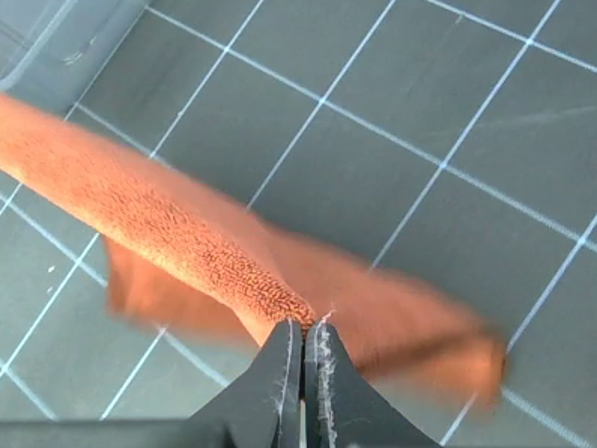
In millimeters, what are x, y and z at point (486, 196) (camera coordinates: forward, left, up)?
(397, -127, 19)

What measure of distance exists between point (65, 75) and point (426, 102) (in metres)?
0.313

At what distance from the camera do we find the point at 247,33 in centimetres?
50.3

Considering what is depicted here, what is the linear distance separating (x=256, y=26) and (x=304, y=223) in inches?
7.13

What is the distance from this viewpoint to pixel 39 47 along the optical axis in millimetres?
495

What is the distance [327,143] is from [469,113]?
0.105 m

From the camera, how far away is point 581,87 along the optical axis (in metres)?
0.398

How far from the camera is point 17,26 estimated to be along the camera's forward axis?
60.1 cm

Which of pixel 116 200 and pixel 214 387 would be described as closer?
pixel 116 200

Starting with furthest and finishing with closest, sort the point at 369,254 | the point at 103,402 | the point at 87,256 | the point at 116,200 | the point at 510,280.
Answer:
1. the point at 87,256
2. the point at 103,402
3. the point at 369,254
4. the point at 510,280
5. the point at 116,200

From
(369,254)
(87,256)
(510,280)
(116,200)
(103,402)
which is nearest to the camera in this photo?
(116,200)

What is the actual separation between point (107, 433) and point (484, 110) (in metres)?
0.417

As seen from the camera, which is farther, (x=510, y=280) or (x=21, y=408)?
(x=21, y=408)

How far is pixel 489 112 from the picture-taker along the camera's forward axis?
16.30 inches

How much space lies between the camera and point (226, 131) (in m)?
0.482

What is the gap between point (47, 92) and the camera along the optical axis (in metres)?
0.524

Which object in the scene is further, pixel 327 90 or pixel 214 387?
pixel 327 90

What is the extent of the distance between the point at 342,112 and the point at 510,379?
22.7 centimetres

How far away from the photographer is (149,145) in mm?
504

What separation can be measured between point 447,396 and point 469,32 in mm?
261

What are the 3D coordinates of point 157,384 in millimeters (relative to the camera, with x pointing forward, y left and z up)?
(437, 106, -120)

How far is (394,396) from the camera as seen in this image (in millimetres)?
378

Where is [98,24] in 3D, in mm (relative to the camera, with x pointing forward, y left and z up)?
(521, 171, 170)
